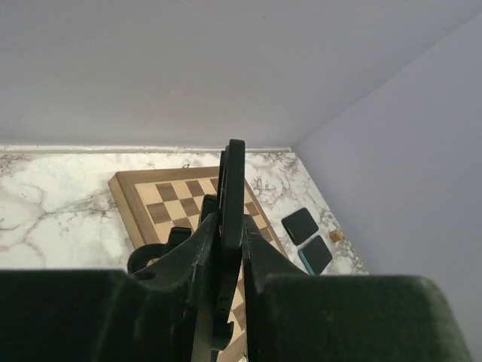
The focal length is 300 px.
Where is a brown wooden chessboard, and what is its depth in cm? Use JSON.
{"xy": [156, 200], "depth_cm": 41.4}
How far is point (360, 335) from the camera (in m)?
0.030
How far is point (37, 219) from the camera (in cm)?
31.2
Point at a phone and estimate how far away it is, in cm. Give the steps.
Position in the image: (300, 225)
Edges: (292, 213), (307, 238)
Span in the image = sqrt((307 - 292)**2 + (238 - 213)**2) = 29 px
Real span ~ 7.0 cm
Distance from the camera = focal length * real span / span in the image = 300 * 7.0 / 29 = 72.4 cm
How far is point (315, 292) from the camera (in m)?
0.033
